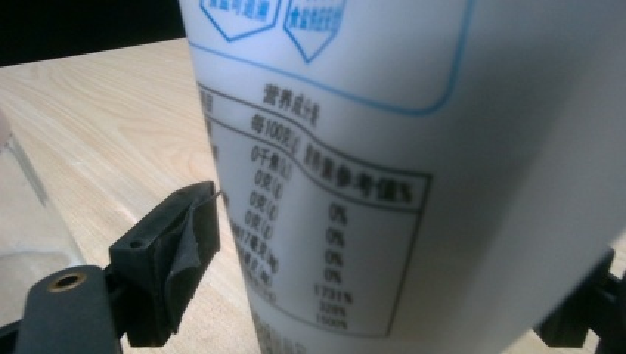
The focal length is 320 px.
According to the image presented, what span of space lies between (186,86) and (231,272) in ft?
0.952

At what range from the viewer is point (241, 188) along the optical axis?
49 millimetres

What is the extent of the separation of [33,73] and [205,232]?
1.634 ft

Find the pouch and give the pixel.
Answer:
(412, 126)

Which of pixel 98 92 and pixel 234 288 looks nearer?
pixel 234 288

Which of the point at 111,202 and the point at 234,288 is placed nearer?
the point at 234,288

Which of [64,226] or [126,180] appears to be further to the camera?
[126,180]

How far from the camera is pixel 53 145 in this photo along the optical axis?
10.89 inches

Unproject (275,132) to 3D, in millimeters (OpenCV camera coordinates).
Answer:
(-5, -6, 42)

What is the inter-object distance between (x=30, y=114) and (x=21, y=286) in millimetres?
254

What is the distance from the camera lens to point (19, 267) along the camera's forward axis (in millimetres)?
163

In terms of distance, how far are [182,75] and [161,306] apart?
403 mm

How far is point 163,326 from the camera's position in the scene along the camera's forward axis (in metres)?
0.068

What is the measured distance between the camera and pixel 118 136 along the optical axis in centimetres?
28.8

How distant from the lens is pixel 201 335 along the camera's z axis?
0.136m

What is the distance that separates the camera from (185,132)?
29.4 centimetres

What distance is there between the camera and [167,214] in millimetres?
78

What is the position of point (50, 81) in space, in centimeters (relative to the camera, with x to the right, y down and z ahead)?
(-32.2, -11.9, 39.3)
